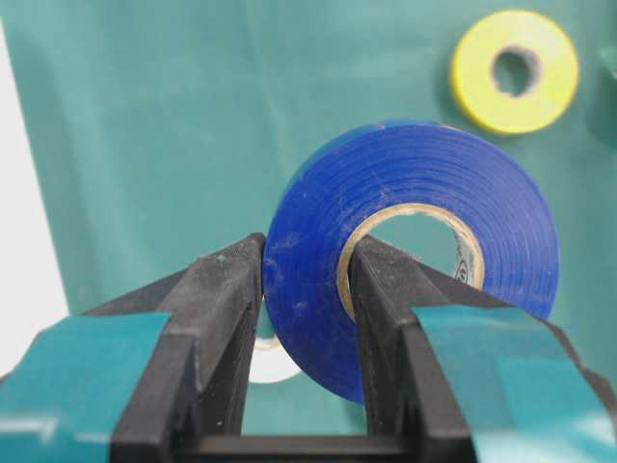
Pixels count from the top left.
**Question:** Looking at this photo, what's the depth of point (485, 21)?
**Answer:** 382 mm

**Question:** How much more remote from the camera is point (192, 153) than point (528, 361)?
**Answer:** 323 mm

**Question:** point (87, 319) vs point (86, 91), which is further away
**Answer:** Point (86, 91)

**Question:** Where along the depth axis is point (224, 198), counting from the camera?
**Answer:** 406 mm

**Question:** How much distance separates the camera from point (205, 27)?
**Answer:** 399 mm

